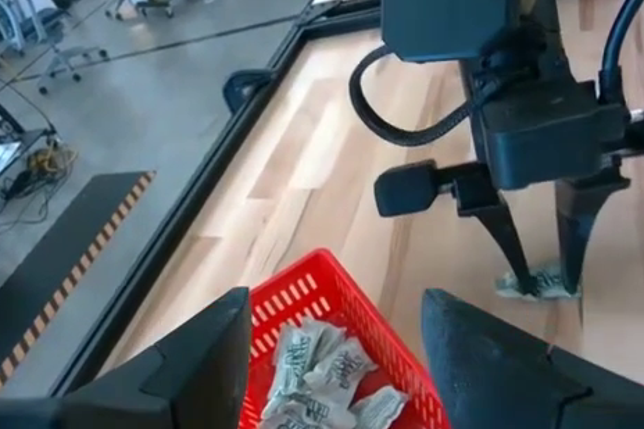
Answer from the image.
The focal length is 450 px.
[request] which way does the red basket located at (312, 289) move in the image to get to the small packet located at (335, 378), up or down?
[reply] down
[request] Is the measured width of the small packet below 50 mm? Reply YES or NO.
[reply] YES
